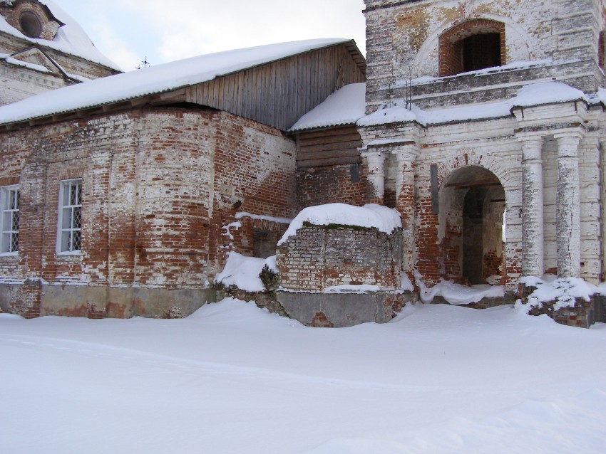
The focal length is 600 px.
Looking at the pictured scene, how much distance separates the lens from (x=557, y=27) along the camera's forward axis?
1100 cm

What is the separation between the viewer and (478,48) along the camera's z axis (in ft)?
49.0

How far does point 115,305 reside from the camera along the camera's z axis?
472 inches

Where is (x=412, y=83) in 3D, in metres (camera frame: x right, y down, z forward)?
(2.24, -2.94, 12.34)

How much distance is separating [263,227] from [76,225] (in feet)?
13.9

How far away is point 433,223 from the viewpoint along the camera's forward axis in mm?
11859

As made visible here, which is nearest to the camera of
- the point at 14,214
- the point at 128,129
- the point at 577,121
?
the point at 577,121

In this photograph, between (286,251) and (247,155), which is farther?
(247,155)

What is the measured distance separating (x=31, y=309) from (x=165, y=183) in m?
4.77

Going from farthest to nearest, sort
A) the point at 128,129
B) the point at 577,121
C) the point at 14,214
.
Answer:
1. the point at 14,214
2. the point at 128,129
3. the point at 577,121

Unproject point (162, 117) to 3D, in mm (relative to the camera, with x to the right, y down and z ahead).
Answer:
(-2765, -2174, 11914)

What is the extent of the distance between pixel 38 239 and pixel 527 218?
1047 cm

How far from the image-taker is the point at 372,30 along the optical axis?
12.8m

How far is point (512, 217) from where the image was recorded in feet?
36.1

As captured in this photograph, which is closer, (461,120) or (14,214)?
(461,120)

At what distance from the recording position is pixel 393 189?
12.3m

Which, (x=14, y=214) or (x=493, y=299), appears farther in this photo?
(x=14, y=214)

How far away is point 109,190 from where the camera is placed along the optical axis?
12367 millimetres

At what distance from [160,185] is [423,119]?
5.35 m

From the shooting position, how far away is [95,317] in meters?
12.3

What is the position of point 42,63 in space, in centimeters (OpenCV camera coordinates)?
(-909, -571, 2105)

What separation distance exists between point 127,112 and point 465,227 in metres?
8.43

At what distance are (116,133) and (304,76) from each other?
4.96m
